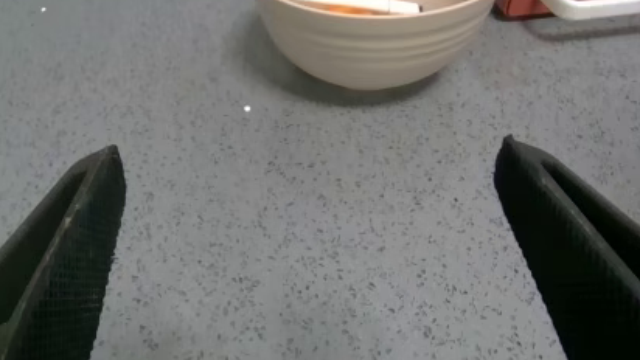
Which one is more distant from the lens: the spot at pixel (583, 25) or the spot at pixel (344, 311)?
The farther one is the spot at pixel (583, 25).

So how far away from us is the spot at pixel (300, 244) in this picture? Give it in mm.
The spot at pixel (300, 244) sits about 319mm away.

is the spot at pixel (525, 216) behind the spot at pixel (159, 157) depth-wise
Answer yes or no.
No.

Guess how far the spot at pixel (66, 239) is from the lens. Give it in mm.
Depth: 82mm.

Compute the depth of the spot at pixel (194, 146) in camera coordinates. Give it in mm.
It's 382mm away.

